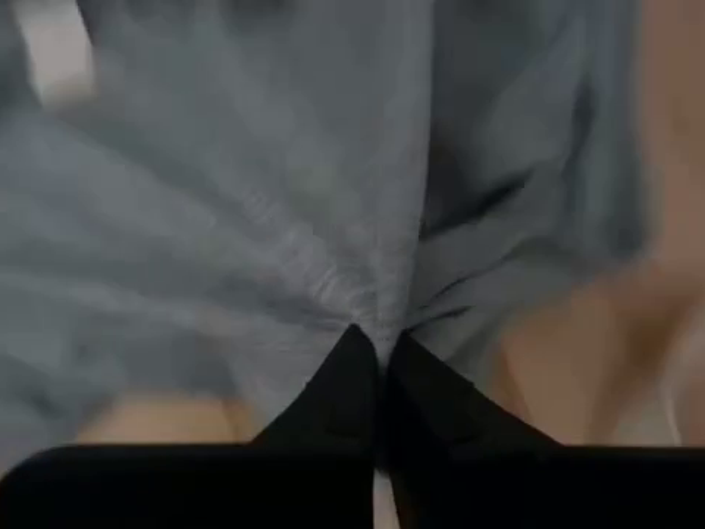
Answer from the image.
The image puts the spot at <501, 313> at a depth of 207mm.
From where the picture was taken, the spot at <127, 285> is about 255mm away.
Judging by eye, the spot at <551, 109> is 201mm from the camera.
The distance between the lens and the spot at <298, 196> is 226mm.
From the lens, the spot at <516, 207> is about 204mm away.
